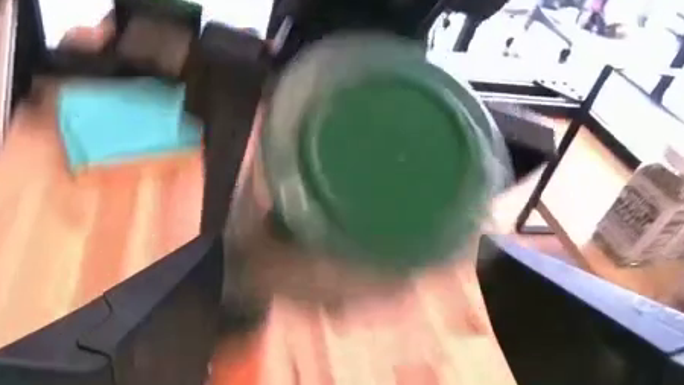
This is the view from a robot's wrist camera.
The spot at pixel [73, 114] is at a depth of 502 millimeters.
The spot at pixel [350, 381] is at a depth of 345 millimeters.
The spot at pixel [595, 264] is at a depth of 422 millimeters.
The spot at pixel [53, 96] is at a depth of 528 millimeters.
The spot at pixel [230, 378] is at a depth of 285 millimeters.
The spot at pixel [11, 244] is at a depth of 373 millimeters.
